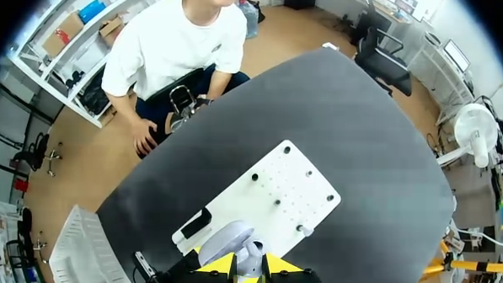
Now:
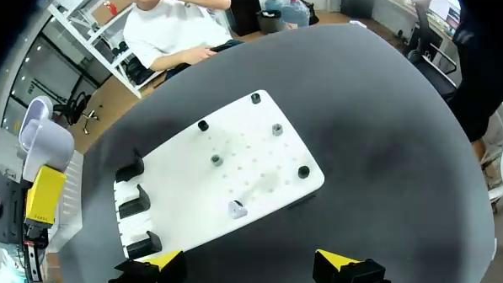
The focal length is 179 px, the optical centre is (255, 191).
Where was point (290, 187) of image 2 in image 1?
[324, 208]
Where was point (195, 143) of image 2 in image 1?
[251, 191]
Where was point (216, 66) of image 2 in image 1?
[232, 113]
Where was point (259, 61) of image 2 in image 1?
[271, 108]
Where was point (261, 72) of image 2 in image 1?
[277, 120]
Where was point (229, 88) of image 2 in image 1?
[257, 138]
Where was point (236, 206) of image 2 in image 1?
[302, 228]
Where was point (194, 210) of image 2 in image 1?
[270, 238]
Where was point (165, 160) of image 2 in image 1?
[229, 208]
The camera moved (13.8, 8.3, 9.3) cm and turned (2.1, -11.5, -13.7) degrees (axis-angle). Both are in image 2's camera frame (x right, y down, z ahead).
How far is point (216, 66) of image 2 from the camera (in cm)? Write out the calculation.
In image 1: (232, 113)
Lens distortion: too large to triangulate
Estimated depth ≈ 27.4 cm
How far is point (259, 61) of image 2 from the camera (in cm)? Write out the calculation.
In image 1: (271, 108)
Lens distortion: too large to triangulate
Estimated depth ≈ 25.5 cm
